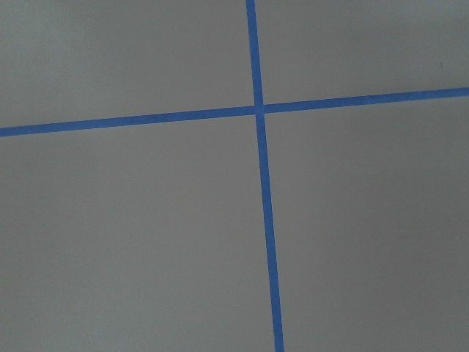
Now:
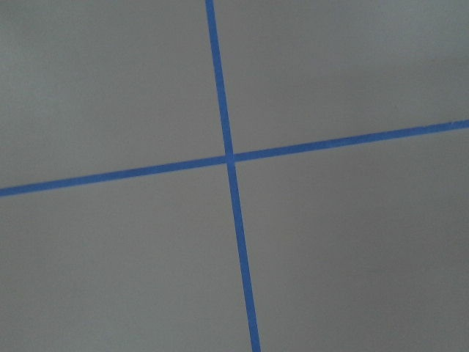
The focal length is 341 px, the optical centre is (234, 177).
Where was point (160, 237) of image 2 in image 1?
[181, 188]
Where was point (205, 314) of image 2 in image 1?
[224, 270]
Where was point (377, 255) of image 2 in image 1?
[409, 220]
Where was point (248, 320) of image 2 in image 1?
[268, 279]
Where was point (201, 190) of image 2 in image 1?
[227, 141]
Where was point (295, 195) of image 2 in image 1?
[327, 152]
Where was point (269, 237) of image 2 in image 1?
[295, 195]
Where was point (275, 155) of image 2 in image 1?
[308, 108]
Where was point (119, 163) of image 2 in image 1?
[140, 107]
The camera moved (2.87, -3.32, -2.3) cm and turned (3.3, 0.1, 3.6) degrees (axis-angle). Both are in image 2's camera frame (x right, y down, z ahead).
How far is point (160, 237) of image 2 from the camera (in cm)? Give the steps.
Match in image 1: (181, 188)
Lens distortion: small
With the camera's turn undone = (181, 188) rotated by (-3.3, -0.1, -3.6) degrees = (182, 211)
Shift in y = 211 - 237 = -26 px
Pixels from centre = 211 - 177 = 34 px
Depth = (focal length · move down - pixels from centre · move ahead) / shift = (341 · (-3.32) - 34 · (-2.3)) / (-26) = (-1132.12 - (-78.2)) / (-26) = -1053.92 / (-26) = 40.5 cm
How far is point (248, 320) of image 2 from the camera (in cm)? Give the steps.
Match in image 1: (268, 279)
Lens distortion: small
With the camera's turn undone = (268, 279) rotated by (-3.3, -0.1, -3.6) degrees = (275, 298)
Shift in x = 275 - 248 = 27 px
Pixels from centre = 275 - 234 = 41 px
Depth = (focal length · move right - pixels from centre · move ahead) / shift = (341 · 2.87 - 41 · (-2.3)) / 27 = (978.67 - (-94.3)) / 27 = 1072.97 / 27 = 39.7 cm
